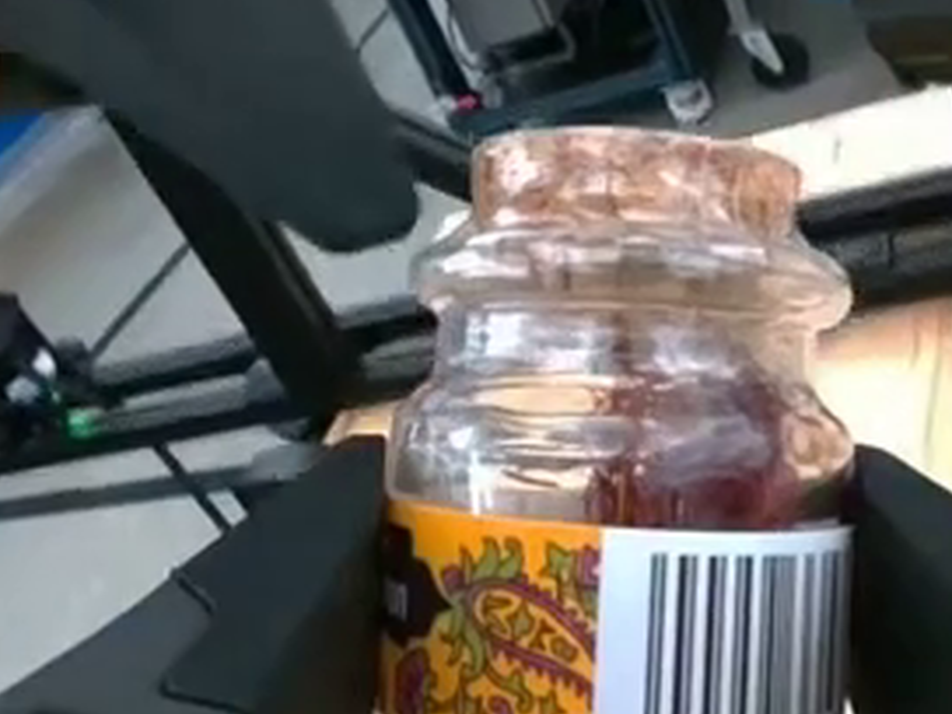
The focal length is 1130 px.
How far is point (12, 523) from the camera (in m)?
2.431
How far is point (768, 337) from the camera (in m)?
0.090
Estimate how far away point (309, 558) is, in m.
0.078
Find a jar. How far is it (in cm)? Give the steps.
Pixel: (621, 449)
Opposite edges: (390, 510), (844, 533)
Apparent size = sqrt((844 - 390)^2 + (533 - 510)^2) = 455 px
Physical size ≈ 3.5 cm
Depth = focal length * physical size / apparent size = 1130 * 3.5 / 455 = 8.7 cm
